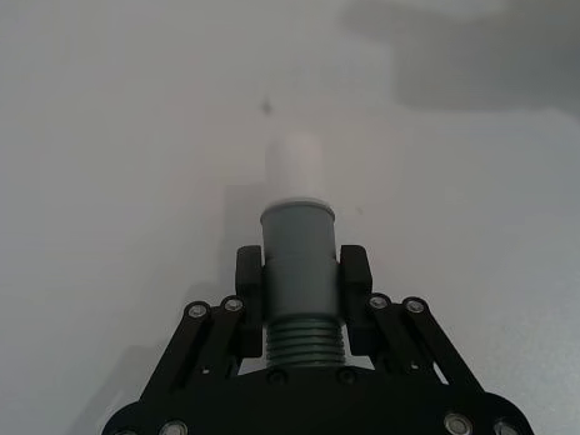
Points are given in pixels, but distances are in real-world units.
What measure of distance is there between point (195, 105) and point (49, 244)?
8.7 centimetres

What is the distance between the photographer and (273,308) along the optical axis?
0.476ft

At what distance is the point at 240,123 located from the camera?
220 millimetres

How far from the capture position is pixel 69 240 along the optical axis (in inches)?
7.71

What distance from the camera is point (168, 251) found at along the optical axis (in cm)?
19.3

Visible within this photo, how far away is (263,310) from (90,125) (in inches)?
5.17

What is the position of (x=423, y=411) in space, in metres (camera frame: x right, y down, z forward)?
(0.026, 0.038, 0.098)

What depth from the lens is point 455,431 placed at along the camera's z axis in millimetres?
95

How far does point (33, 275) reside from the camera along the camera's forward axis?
0.189m

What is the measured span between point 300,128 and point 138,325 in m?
0.106

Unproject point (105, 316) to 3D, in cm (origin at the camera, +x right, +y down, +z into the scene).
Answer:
(-6.8, 3.7, 18.2)

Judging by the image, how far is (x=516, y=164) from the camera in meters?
0.208

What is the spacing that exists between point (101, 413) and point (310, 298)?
8.5 cm

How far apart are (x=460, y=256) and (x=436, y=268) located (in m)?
0.011

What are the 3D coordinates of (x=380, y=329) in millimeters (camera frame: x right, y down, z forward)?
(24, 30, 133)

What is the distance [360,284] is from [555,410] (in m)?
0.082

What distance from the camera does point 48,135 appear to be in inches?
8.64

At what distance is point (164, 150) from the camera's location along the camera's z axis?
214mm

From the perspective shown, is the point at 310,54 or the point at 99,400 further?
the point at 310,54

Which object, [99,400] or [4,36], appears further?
[4,36]

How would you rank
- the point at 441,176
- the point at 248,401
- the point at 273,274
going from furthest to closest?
1. the point at 441,176
2. the point at 273,274
3. the point at 248,401

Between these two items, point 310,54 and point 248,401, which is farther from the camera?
point 310,54

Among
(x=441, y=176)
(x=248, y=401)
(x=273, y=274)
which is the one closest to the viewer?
(x=248, y=401)
